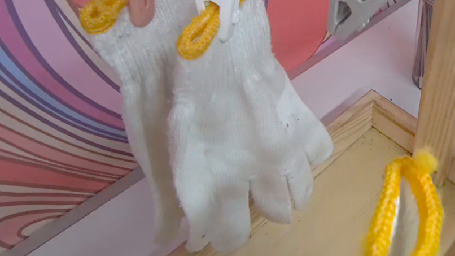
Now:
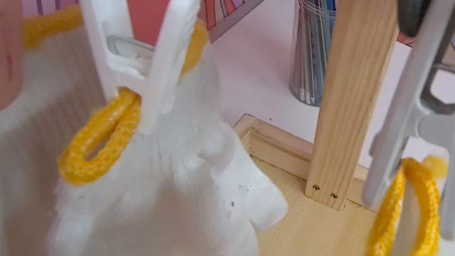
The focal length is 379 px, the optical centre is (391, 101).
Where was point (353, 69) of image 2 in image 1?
[447, 43]
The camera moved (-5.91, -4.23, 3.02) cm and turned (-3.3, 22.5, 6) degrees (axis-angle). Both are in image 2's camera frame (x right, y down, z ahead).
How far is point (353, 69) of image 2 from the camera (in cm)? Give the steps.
In image 1: (447, 43)
Lens distortion: small
Corrected for the turn = (447, 43) rotated by (3.3, -22.5, -6) degrees = (288, 21)
Parallax in x = 288 − 353 = -65 px
Pixels from centre = 288 − 391 = -103 px
Depth = (focal length × move right − pixels from centre × move ahead) ÷ parallax = (379 × (-5.91) − (-103) × 3.02) ÷ (-65) = (-2239.89 − (-311.06)) ÷ (-65) = -1928.83 ÷ (-65) = 29.7 cm
